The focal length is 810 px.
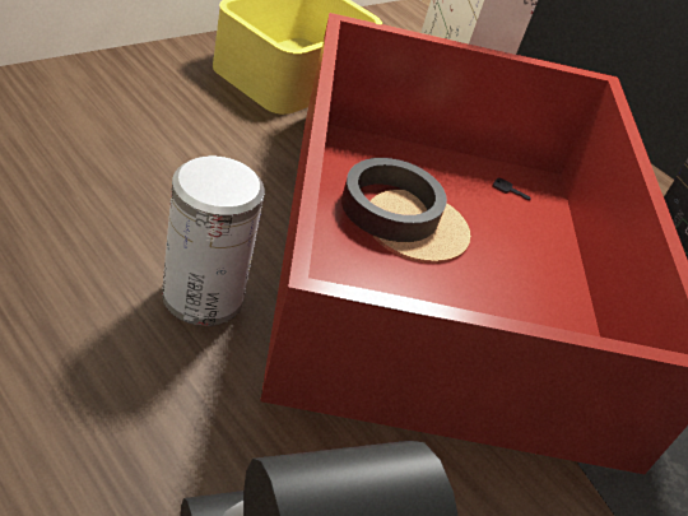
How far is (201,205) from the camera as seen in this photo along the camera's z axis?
55.8 cm

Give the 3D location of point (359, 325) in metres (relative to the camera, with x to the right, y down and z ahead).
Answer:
(0.010, 0.045, 0.536)

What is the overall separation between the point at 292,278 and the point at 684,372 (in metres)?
0.269

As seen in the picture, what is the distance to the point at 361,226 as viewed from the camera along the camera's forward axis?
759mm

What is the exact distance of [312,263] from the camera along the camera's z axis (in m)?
0.716

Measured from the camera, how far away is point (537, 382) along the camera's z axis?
564 millimetres

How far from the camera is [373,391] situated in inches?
22.81

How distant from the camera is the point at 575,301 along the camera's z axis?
2.486ft

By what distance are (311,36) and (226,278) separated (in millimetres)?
505

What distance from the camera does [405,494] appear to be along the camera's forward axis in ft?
0.811

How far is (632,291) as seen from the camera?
0.688 metres

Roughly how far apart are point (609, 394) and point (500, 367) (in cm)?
8.1

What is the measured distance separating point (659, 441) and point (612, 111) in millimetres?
352

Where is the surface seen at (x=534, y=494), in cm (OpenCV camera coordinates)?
(13.8, 17.2, 58.9)

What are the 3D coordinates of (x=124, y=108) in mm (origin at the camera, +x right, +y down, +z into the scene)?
(-226, -153, 833)

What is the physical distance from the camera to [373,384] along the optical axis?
57.4cm
